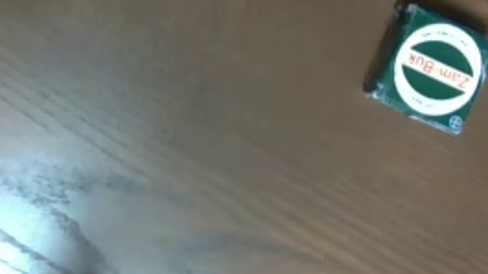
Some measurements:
the green packet at (429,74) depth from viewpoint	363 millimeters
the green packet at (429,74) width	64 millimeters
